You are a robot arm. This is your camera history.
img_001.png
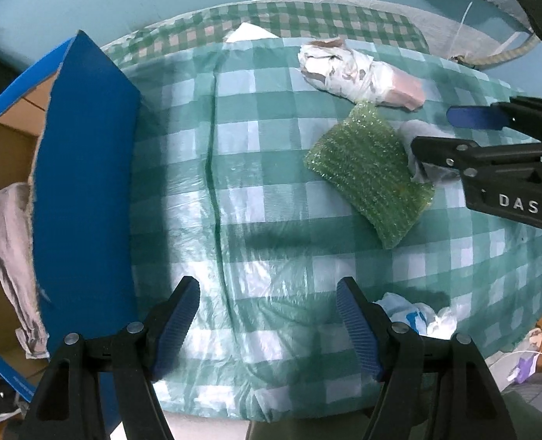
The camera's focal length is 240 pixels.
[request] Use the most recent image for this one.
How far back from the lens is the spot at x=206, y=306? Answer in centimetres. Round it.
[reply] 18
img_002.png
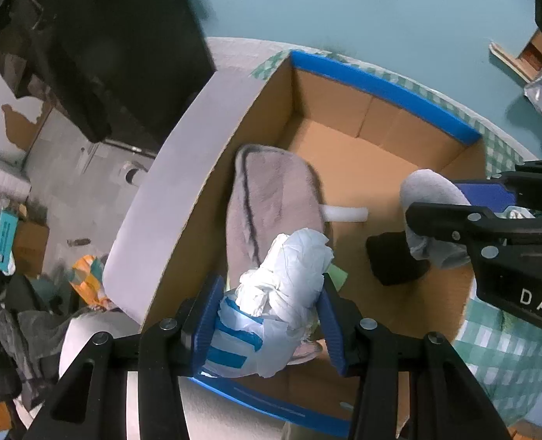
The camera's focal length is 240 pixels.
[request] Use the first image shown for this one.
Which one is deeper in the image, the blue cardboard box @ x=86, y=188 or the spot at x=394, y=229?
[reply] spot at x=394, y=229
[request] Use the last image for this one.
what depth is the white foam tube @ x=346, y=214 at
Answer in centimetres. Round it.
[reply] 25
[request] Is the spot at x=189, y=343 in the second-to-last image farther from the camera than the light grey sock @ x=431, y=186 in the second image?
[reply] Yes.
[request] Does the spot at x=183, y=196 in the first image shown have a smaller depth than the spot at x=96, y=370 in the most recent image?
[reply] No.
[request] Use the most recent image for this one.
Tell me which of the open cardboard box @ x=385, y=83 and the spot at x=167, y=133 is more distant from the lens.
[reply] spot at x=167, y=133
